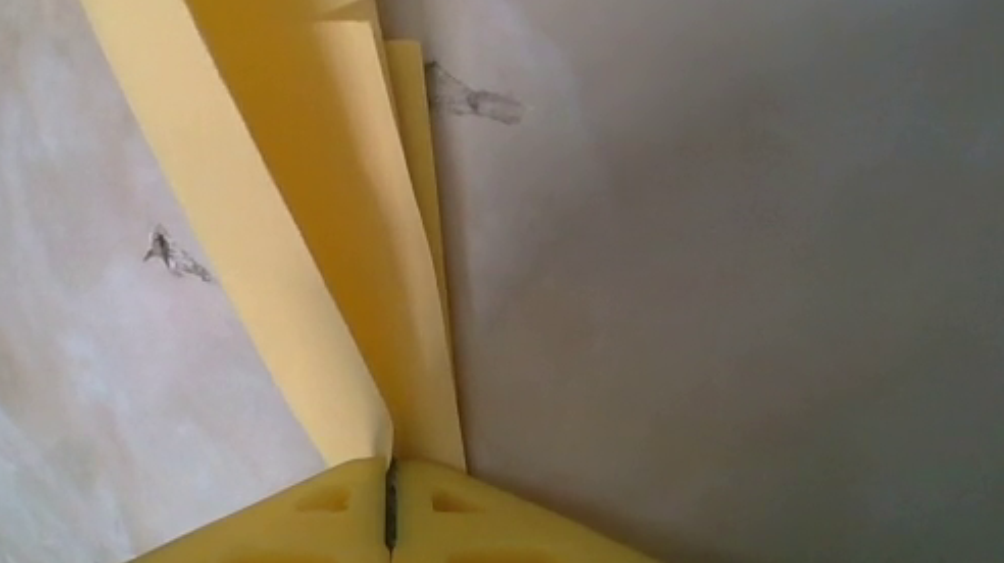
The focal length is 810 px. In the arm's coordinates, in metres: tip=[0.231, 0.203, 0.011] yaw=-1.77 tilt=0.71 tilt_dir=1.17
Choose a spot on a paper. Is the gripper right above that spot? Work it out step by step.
Paper: pixel (270, 9)
Spot straight below the gripper: (409, 492)
Offset right in the picture ~ -0.011 m
Offset up in the picture ~ 0.057 m
Picture right, in the arm's axes = (cos(yaw), sin(yaw)) = (cos(-1.77), sin(-1.77)) = (-0.198, -0.980)
Picture up, in the arm's axes = (-sin(yaw), cos(yaw)) = (0.980, -0.198)
Move = offset right * picture right + offset up * picture up = -0.011 * (-0.198, -0.980) + 0.057 * (0.980, -0.198) = (0.058, -0.001) m
Goal = tip + move = (0.231, 0.203) + (0.058, -0.001) = (0.289, 0.202) m
Length of the move = sqrt(0.058**2 + (-0.001)**2) = 0.058 m
Lined up (within 0.02 m)? 0.058 >= 0.02, so no
